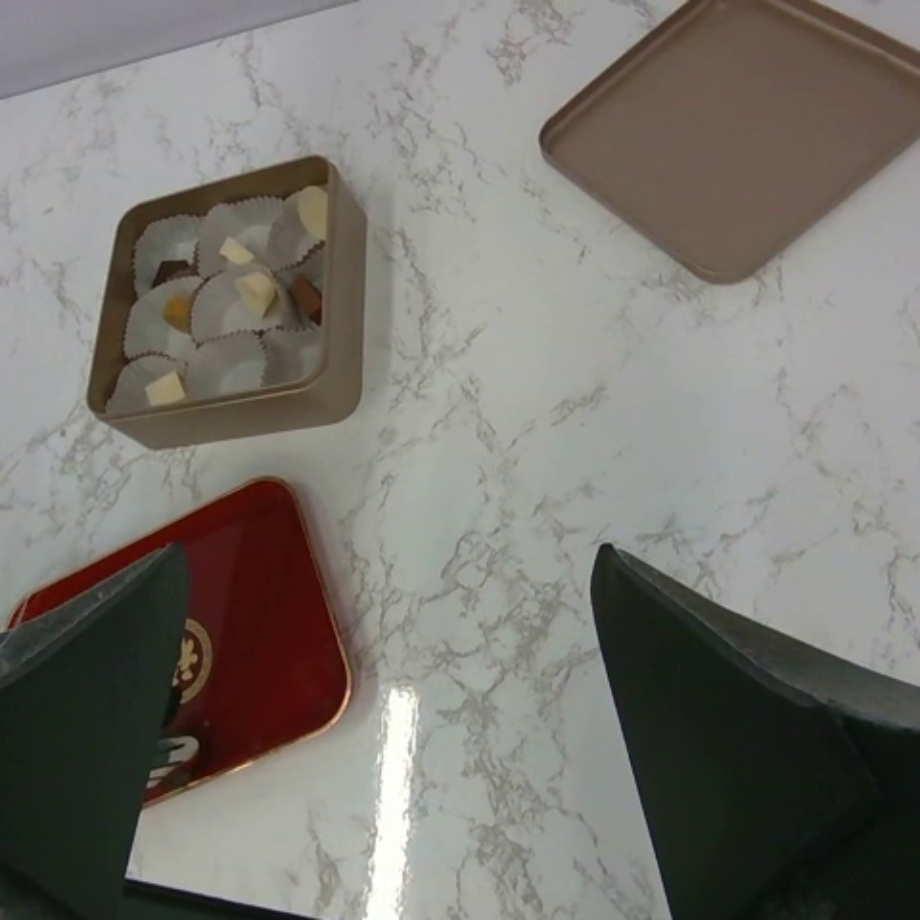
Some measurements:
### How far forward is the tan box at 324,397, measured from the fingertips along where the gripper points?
Approx. 26.2 cm.

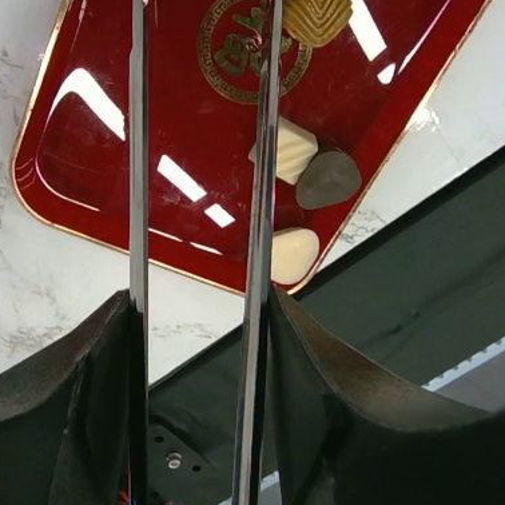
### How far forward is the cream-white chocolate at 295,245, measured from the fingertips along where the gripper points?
Approx. 9.2 cm.

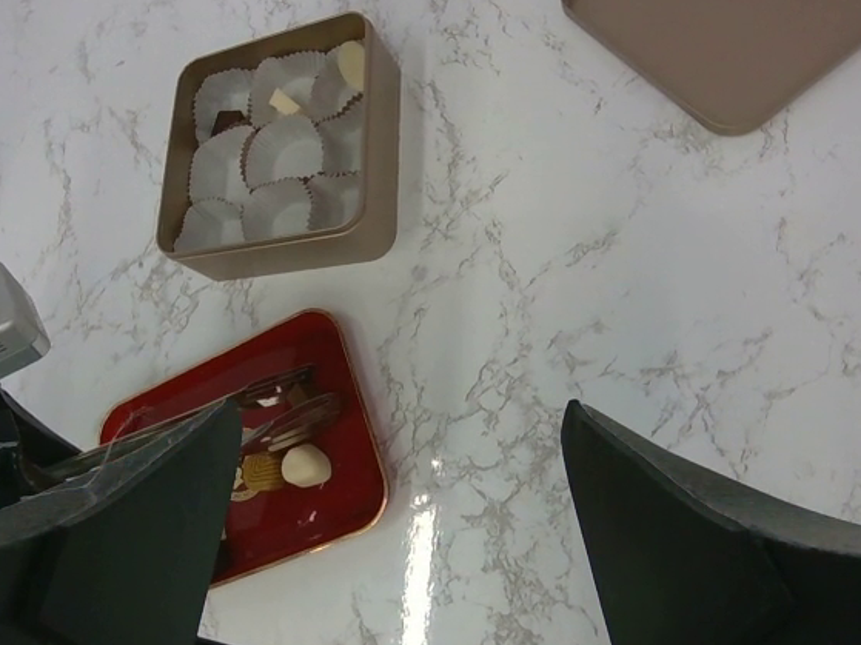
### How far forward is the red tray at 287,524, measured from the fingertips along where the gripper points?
Approx. 9.7 cm.

